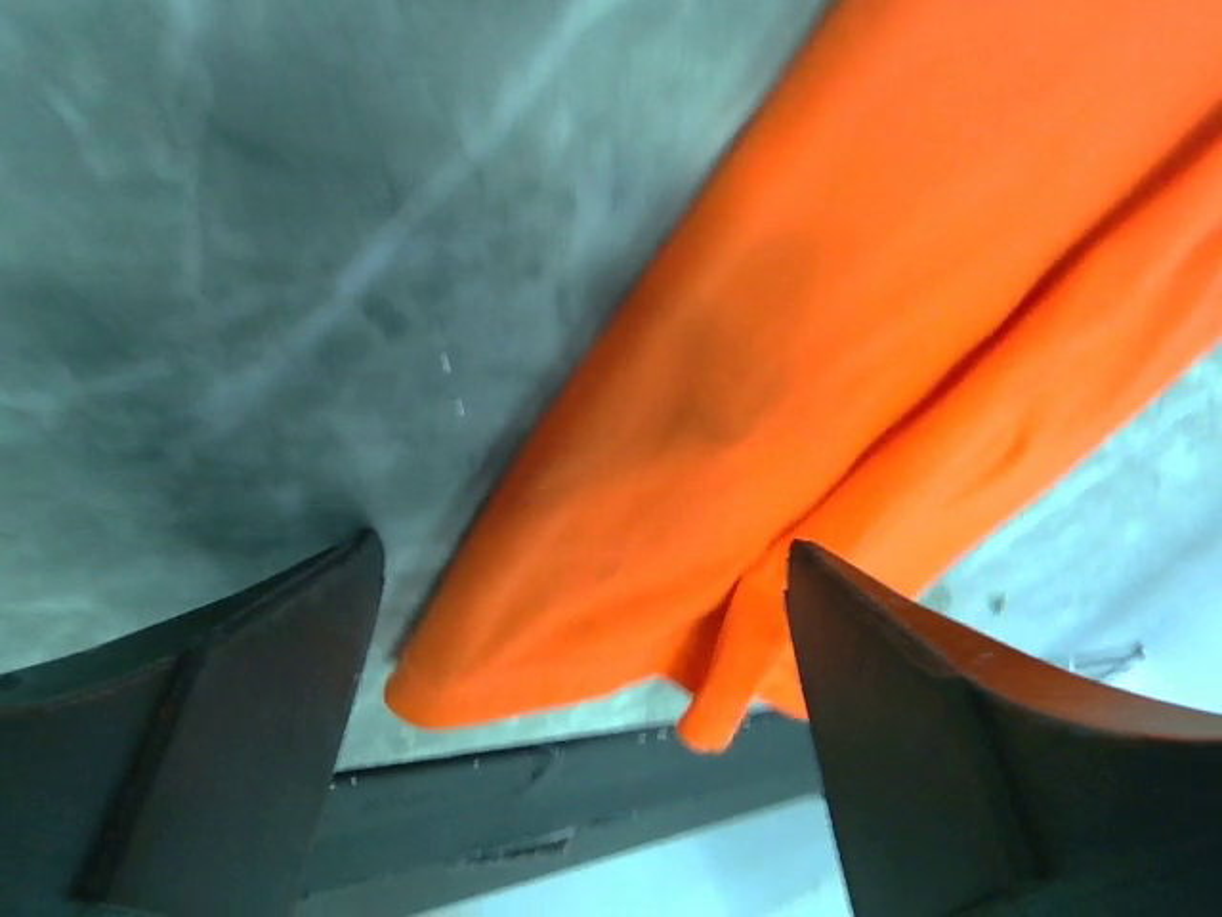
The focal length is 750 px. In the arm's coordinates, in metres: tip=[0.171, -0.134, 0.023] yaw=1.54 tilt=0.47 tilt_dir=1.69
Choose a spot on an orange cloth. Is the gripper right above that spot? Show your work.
Orange cloth: at (948, 262)
Where the gripper would land: (554, 509)
Offset right in the image ≈ 0.091 m
Offset up in the image ≈ 0.036 m
Image right, in the arm's axes = (cos(yaw), sin(yaw)) = (cos(1.54), sin(1.54)) = (0.031, 1.000)
Image up, in the arm's axes = (-sin(yaw), cos(yaw)) = (-1.000, 0.031)
Move = offset right × image right + offset up × image up = 0.091 × (0.031, 1.000) + 0.036 × (-1.000, 0.031) = (-0.033, 0.092) m
Goal = tip + move = (0.171, -0.134) + (-0.033, 0.092) = (0.138, -0.042) m
Distance to move = √((-0.033)² + 0.092²) = 0.098 m
Lined up (within 0.02 m)? 0.098 ≥ 0.02, so no
